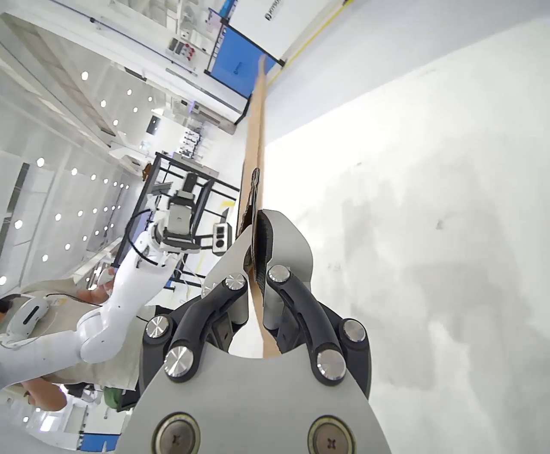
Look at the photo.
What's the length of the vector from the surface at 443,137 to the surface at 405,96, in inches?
4.3 inches.
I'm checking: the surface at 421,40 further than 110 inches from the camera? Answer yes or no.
No.
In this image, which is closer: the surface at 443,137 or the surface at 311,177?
The surface at 443,137.
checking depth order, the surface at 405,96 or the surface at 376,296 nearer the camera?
The surface at 376,296.
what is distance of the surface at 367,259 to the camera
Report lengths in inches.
10.1 inches.
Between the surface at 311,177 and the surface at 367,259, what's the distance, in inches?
8.9 inches.
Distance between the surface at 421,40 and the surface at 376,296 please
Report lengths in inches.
66.9 inches.
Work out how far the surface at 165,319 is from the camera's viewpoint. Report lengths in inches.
3.0 inches.
